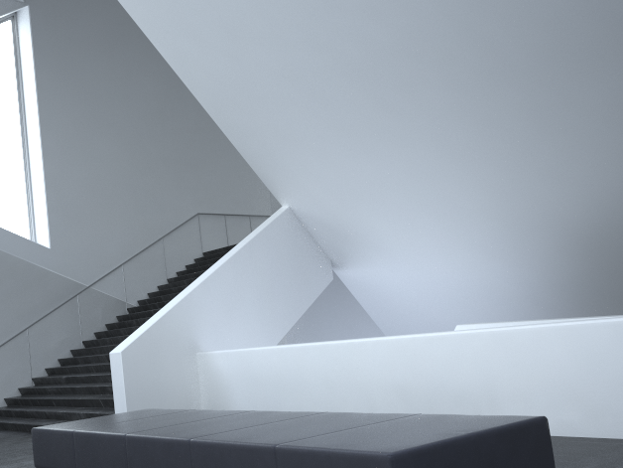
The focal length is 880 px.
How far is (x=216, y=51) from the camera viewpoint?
45.0ft

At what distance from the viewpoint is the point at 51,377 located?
18134 millimetres

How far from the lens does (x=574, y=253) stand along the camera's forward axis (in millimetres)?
13098

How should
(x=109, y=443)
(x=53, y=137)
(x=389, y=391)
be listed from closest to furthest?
(x=109, y=443) → (x=389, y=391) → (x=53, y=137)

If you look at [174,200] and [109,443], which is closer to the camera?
[109,443]

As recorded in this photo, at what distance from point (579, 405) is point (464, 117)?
4332 millimetres

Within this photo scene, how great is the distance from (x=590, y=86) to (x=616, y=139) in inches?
34.4

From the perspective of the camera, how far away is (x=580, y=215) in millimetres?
12100

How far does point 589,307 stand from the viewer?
14331 mm

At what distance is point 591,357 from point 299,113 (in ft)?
22.6

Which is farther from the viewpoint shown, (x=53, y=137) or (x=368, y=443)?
(x=53, y=137)

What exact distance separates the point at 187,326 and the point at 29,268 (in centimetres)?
688

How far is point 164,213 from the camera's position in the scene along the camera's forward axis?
23134 mm

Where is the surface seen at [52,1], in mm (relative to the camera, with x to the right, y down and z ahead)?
(-6356, -5697, 21071)

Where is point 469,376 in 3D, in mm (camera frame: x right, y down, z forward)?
(1697, 1529, 9687)

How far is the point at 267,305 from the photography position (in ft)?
53.8

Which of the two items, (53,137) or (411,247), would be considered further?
(53,137)

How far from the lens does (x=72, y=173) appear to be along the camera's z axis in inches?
818

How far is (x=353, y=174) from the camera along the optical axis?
14841mm

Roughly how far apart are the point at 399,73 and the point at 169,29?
4368 millimetres

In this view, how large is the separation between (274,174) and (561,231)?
233 inches

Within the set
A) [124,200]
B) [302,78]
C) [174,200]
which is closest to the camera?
[302,78]

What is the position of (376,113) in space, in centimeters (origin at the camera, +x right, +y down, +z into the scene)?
(93, -172, 1270)
